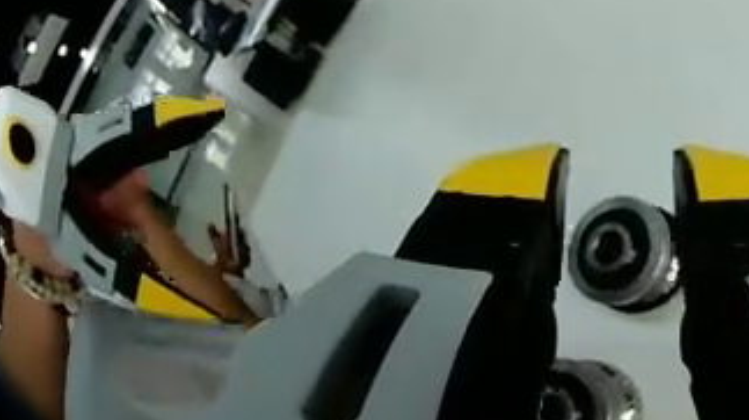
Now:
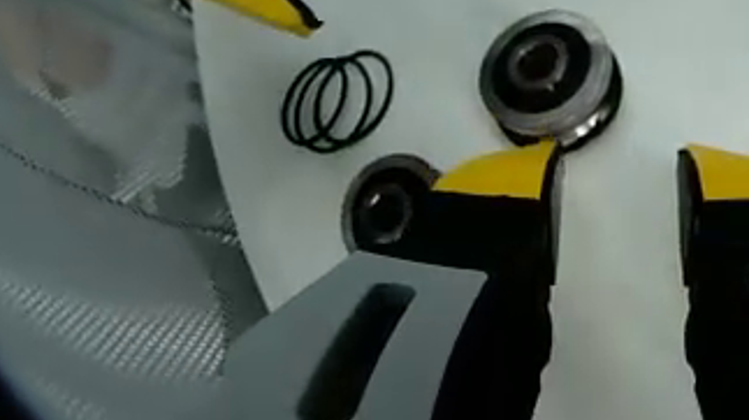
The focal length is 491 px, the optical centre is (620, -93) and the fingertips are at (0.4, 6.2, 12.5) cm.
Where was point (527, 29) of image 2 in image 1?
[590, 221]
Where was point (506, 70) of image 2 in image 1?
[587, 261]
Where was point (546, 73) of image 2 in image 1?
[617, 255]
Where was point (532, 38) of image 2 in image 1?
[597, 227]
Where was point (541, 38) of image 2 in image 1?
[604, 223]
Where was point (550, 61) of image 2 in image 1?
[618, 245]
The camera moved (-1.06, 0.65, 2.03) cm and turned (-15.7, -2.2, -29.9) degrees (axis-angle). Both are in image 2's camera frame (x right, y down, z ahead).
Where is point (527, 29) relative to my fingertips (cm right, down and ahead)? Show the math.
In image 1: (590, 221)
Lens distortion: too large to triangulate
Depth by eye: about 14.9 cm
Right of the camera = (x - centre x) * depth / focal length = (527 - 620) * 14.9 / 491 = -2.8 cm
Down from the camera = (y - centre y) * depth / focal length = (29 - (-93)) * 14.9 / 491 = 3.7 cm
From the fingertips = (right, down, depth) - fingertips = (-2.8, 3.7, 14.9) - (0.4, 6.2, 12.5) = (-3.2, -2.5, 2.4) cm
Between the fingers? no
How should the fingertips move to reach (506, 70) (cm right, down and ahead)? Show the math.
In image 1: (587, 261)
Lens distortion: too large to triangulate
Depth by eye: about 13.9 cm
Right of the camera: about -3.4 cm
Down from the camera: about 4.9 cm
From the fingertips = (right, down, depth) - fingertips = (-3.4, 4.9, 13.9) - (0.4, 6.2, 12.5) = (-3.8, -1.3, 1.4) cm
Between the fingers? maybe
